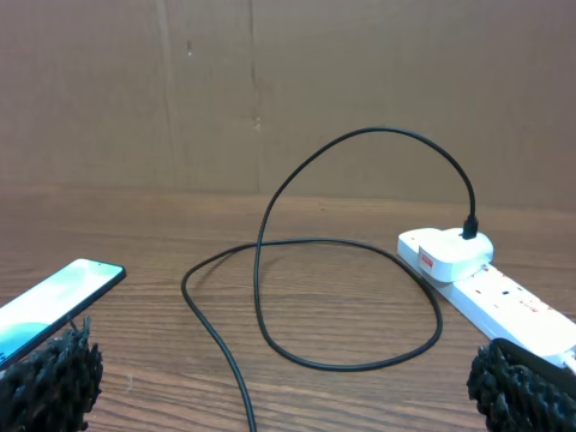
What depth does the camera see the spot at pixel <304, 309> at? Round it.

It's 39 cm away.

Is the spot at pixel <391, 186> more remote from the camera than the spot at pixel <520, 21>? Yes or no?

yes

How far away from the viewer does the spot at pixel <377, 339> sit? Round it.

It's roughly 34 cm from the lens.

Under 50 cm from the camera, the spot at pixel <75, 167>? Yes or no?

no

